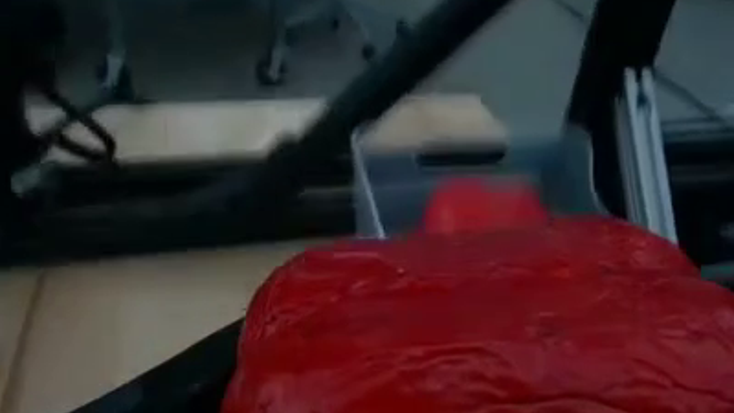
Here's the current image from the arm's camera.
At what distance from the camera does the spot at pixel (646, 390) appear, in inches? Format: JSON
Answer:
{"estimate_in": 2.2}
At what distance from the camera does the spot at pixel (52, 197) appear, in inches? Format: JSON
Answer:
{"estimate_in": 14.8}
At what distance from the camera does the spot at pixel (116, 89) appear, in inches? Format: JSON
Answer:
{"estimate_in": 80.0}
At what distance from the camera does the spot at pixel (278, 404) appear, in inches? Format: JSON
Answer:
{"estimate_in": 2.5}
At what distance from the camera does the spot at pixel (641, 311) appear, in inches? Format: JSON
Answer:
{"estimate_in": 2.5}
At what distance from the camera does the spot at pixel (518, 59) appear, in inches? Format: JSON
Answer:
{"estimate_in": 93.0}
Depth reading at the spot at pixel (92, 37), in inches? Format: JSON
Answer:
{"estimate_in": 92.1}
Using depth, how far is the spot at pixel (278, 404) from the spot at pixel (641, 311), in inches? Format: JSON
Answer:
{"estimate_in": 1.6}
